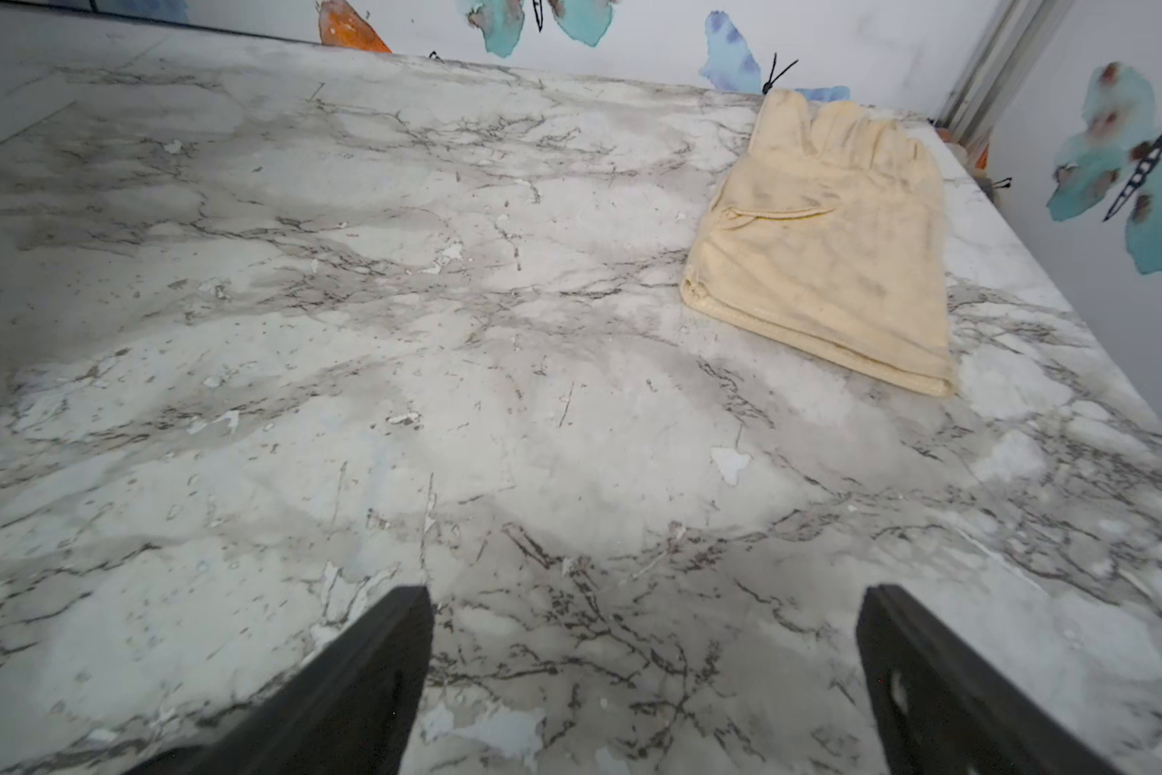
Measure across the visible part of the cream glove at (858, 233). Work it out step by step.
Actual size ~ 13.1 cm
Edges: (723, 182), (944, 266)
Apparent size = sqrt((944 - 723)**2 + (266 - 182)**2) = 236 px
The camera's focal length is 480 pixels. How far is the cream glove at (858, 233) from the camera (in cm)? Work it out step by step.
Depth = focal length * actual size / apparent size = 480 * 13.1 / 236 = 26.6 cm
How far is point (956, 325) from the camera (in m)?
0.248
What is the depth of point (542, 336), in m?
0.216
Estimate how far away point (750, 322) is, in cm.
23.1
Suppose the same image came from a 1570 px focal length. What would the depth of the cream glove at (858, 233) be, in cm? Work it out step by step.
Depth = focal length * actual size / apparent size = 1570 * 13.1 / 236 = 87.1 cm
